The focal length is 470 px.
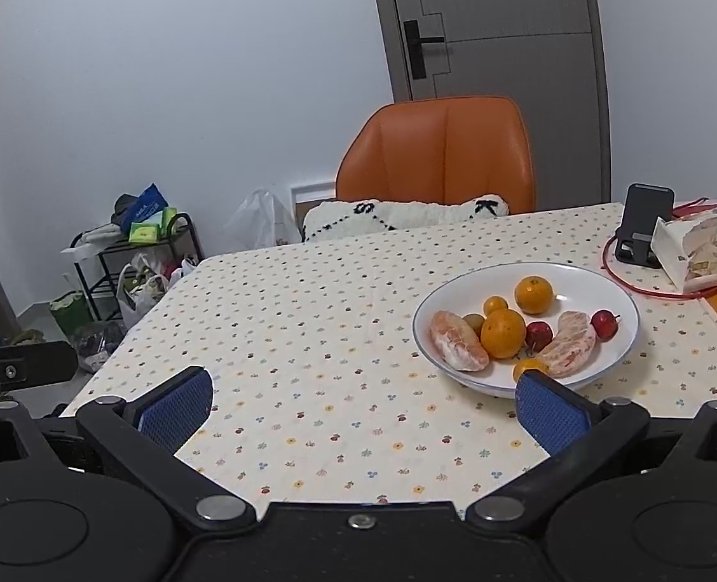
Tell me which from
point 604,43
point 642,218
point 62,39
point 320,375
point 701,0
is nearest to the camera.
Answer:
point 320,375

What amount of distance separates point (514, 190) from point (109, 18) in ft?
6.42

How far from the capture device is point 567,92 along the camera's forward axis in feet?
5.49

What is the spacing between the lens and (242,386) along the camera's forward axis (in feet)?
1.50

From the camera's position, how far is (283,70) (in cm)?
177.1

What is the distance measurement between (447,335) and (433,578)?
1.197ft

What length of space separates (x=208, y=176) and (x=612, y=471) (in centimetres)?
214.3

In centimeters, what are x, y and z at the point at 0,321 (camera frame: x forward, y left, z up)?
(232.7, 221.4, -23.1)

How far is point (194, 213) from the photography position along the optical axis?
2.11 metres

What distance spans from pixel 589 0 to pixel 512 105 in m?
1.14

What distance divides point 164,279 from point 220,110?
0.75 m

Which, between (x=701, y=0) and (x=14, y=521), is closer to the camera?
(x=14, y=521)

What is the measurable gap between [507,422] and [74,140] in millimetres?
2391

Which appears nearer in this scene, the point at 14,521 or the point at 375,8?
the point at 14,521

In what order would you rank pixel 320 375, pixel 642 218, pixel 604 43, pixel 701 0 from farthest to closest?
pixel 604 43 > pixel 701 0 > pixel 642 218 > pixel 320 375

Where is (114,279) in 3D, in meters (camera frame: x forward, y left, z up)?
(2.194, 1.245, 0.040)

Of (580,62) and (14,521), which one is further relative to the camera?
(580,62)

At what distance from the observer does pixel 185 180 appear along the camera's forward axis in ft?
6.68

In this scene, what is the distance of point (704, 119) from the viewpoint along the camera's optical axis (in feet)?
3.23

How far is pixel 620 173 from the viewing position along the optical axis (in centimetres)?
168.0

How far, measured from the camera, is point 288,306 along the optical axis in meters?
0.59

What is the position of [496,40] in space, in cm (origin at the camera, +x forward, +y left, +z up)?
(161.2, -54.3, 97.2)

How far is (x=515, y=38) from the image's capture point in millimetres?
1599
